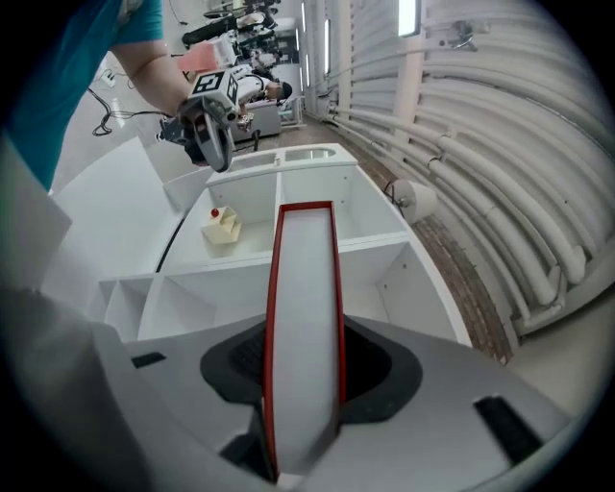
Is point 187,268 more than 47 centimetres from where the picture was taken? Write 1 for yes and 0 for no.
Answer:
0
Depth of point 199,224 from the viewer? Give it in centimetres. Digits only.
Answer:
45.6
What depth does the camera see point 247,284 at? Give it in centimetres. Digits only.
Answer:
33.5
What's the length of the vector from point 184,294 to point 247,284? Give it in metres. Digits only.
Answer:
0.208
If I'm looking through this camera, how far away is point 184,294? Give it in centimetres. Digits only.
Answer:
32.3
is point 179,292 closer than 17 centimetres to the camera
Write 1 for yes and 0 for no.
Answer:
0
